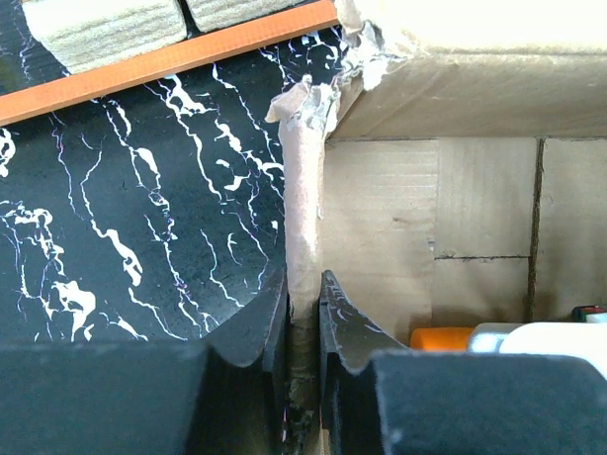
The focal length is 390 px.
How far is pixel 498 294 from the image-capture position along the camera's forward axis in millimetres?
294

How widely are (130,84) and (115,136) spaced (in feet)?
0.154

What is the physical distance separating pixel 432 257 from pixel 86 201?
11.23 inches

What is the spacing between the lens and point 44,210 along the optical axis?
1.064 ft

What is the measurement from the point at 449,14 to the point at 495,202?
0.228 metres

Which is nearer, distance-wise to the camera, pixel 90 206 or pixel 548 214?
pixel 548 214

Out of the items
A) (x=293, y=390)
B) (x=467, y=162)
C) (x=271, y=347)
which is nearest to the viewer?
(x=271, y=347)

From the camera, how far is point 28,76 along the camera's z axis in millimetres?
336

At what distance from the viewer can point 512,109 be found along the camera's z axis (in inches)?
6.14

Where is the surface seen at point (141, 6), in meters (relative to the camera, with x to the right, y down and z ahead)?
(-0.112, -0.154, 0.267)

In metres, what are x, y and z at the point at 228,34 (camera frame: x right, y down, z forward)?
(-0.060, -0.156, 0.311)

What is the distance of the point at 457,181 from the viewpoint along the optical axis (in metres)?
0.282

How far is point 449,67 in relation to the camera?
0.313ft

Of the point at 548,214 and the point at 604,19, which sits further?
the point at 548,214

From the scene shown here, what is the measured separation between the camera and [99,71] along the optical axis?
1.014ft

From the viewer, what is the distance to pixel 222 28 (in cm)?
31.4

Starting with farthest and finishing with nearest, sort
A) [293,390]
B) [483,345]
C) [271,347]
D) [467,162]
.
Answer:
1. [467,162]
2. [483,345]
3. [293,390]
4. [271,347]

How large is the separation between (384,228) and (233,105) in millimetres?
166

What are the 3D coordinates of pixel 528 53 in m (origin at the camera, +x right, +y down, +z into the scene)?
(0.054, -0.042, 0.091)

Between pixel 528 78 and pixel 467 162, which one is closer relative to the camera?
pixel 528 78

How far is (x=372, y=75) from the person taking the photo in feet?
0.312

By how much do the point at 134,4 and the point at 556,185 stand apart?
1.076ft

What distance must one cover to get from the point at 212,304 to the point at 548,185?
0.274 m
